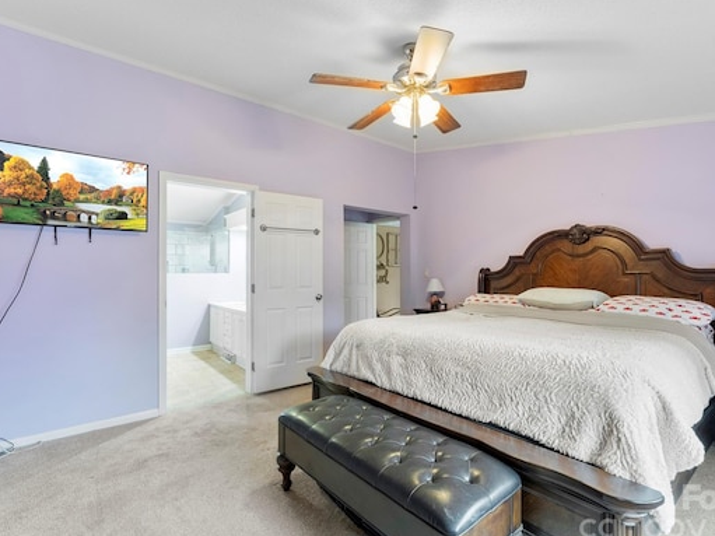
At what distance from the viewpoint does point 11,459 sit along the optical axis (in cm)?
263

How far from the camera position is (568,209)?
157 inches

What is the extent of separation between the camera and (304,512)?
2.01 metres

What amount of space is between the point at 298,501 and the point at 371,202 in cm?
351

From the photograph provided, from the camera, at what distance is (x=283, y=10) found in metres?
2.36

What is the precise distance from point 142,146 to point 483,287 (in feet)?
12.2

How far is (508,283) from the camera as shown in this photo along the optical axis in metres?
4.32

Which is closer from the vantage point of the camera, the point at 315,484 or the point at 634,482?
the point at 634,482

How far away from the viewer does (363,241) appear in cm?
586

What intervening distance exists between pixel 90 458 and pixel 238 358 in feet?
7.88

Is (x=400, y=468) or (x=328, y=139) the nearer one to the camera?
(x=400, y=468)

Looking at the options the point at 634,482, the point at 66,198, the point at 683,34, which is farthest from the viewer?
the point at 66,198

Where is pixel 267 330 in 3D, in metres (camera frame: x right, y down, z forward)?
(-0.90, 0.65, 3.99)

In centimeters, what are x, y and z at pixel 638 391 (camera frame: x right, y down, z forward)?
(118, 52, 153)

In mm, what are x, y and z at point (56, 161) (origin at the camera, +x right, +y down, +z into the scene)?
(-2150, -765, 2884)

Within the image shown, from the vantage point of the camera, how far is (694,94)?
2.95m

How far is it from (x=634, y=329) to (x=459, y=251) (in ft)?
8.24

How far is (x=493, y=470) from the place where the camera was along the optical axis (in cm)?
151

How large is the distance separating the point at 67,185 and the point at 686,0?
4.12 metres

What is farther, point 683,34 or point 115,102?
point 115,102

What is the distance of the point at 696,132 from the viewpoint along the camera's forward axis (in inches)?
130

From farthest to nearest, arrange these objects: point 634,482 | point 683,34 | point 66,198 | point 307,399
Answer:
point 307,399, point 66,198, point 683,34, point 634,482

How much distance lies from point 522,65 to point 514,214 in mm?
1912
